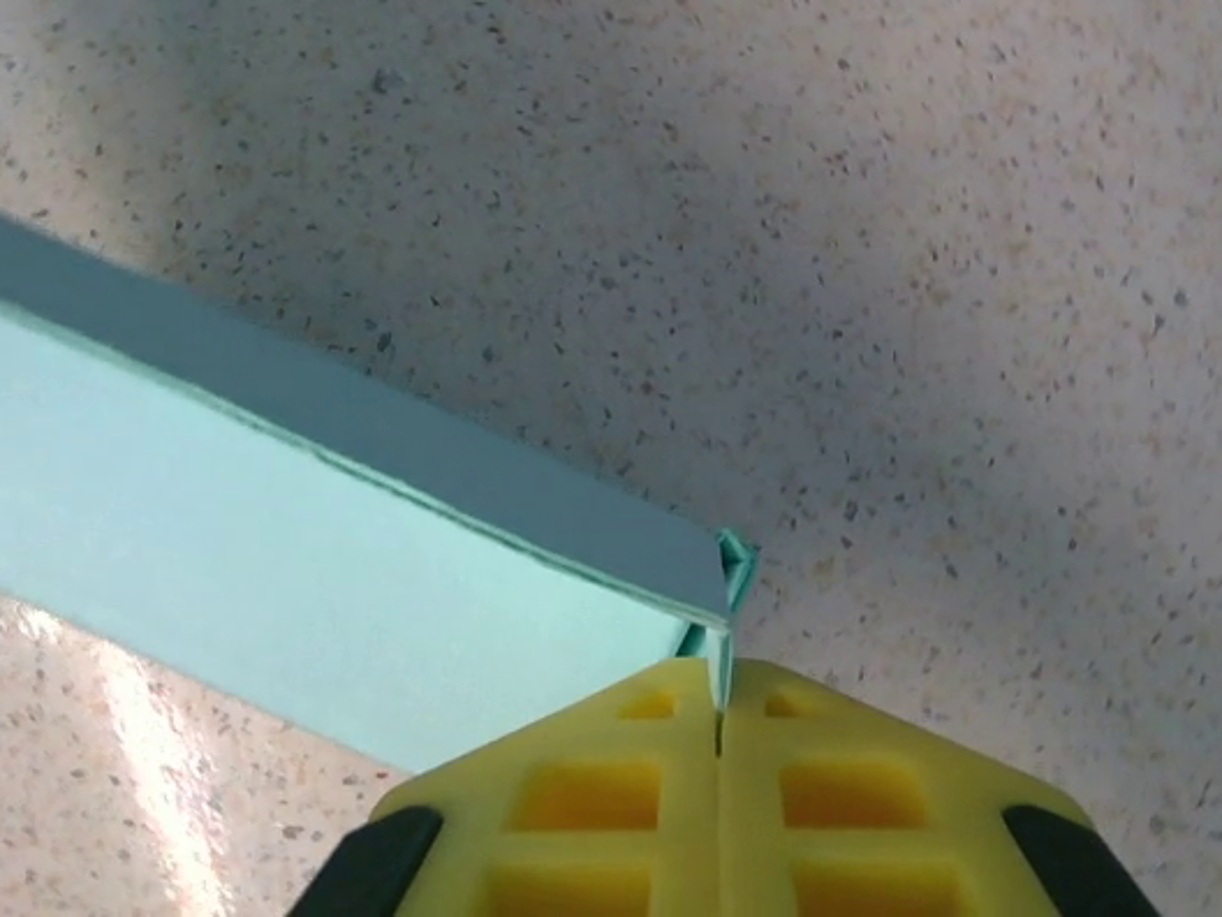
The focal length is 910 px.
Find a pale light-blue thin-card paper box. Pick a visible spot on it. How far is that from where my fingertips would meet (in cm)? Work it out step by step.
Where the fingertips would meet: at (718, 707), depth ≈ 9.3 cm
Pale light-blue thin-card paper box: at (276, 524), depth ≈ 10.2 cm
Forward = object depth - fingertip depth = 10.2 - 9.3 = 0.9 cm
Right of the fingertips ≈ -5.0 cm
Down from the fingertips ≈ -1.7 cm
Total distance = √(forward² + right² + down²) = √(0.9² + (-5.0)² + (-1.7)²) = 5.4 cm
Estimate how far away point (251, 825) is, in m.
0.202
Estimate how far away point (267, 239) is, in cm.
23.3
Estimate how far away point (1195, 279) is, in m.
0.240
